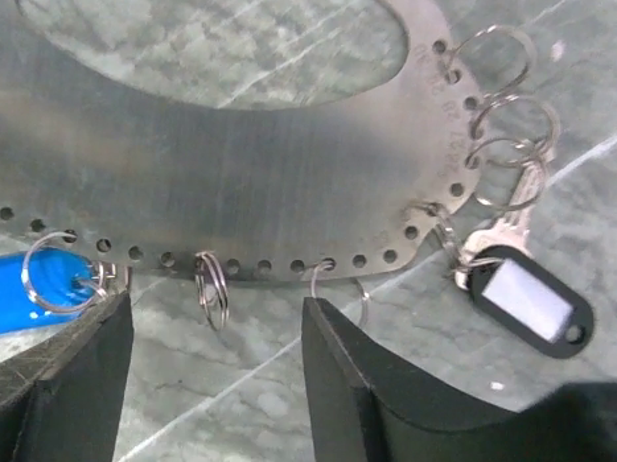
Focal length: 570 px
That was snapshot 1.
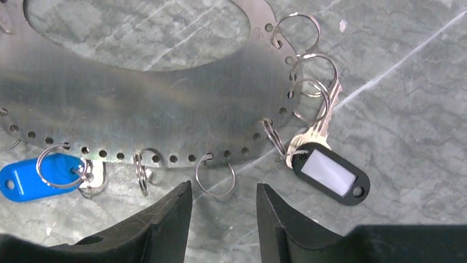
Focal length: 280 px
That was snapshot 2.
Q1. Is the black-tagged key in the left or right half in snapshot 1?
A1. Right.

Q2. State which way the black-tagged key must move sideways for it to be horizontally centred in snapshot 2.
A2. Left.

